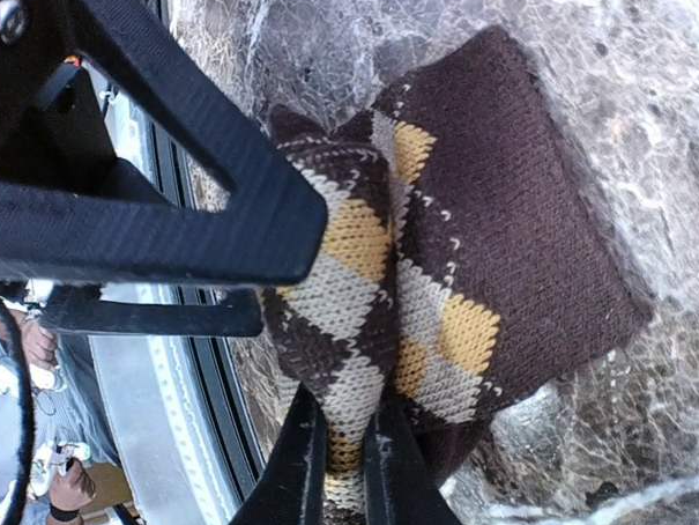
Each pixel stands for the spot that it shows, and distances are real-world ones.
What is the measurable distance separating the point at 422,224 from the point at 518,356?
0.105ft

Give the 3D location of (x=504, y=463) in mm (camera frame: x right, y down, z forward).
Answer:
(37, 48, 82)

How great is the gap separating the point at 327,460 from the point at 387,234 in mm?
44

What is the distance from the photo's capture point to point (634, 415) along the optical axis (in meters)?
0.06

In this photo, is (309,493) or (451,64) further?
(451,64)

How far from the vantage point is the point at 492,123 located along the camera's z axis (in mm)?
72

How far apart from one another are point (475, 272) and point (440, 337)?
1.4cm

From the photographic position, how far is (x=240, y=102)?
0.15 metres

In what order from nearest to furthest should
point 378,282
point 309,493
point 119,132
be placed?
point 309,493
point 378,282
point 119,132

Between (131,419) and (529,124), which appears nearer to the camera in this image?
(529,124)

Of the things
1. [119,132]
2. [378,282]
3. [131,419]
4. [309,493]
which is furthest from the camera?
[131,419]

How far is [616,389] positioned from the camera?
63mm

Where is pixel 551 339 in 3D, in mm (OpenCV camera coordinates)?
(38, 14, 67)

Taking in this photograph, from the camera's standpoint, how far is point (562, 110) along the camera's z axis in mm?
67

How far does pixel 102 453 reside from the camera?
29.20 inches

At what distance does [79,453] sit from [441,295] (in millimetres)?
1012

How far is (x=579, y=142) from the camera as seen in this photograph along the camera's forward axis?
65mm

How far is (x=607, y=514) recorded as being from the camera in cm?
6.3

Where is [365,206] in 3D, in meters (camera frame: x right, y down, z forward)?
(0.003, -0.010, 0.072)

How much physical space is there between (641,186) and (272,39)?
5.10 inches

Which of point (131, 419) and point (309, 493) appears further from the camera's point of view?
point (131, 419)

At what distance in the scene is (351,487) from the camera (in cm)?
6.6

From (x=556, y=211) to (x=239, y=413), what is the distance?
6.31 inches
